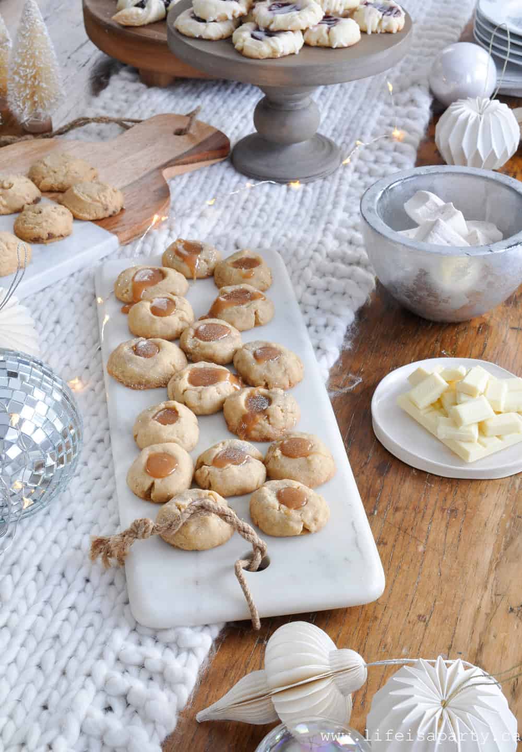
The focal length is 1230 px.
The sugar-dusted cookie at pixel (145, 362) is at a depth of 921 mm.
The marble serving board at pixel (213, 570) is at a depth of 799 mm.
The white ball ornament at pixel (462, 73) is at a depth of 1249 mm.
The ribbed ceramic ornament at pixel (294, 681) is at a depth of 708 mm.
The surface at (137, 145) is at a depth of 1186 mm.
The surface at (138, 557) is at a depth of 804 mm.
